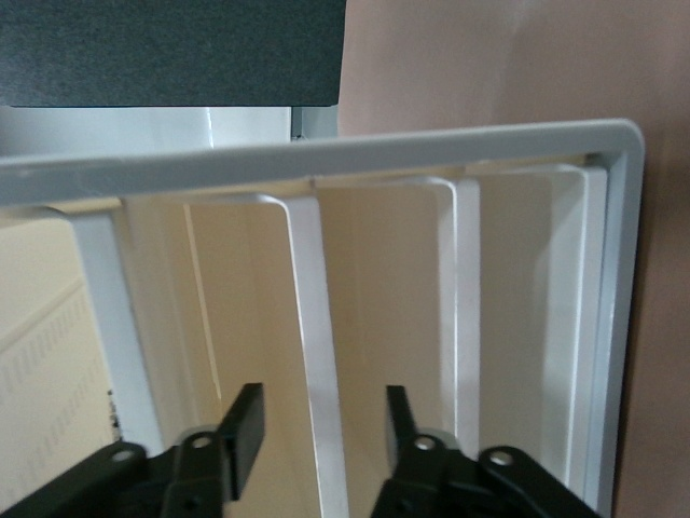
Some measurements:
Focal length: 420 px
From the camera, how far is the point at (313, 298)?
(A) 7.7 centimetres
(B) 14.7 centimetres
(B) 14.7 centimetres
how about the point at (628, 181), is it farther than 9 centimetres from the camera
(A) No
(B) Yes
(B) Yes
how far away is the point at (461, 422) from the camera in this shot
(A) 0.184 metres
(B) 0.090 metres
(A) 0.184 metres
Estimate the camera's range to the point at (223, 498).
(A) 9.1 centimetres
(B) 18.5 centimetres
(A) 9.1 centimetres
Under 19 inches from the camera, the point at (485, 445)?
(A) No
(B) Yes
(B) Yes
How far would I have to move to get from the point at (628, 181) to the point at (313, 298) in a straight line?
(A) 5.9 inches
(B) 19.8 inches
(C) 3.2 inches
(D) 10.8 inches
(A) 5.9 inches
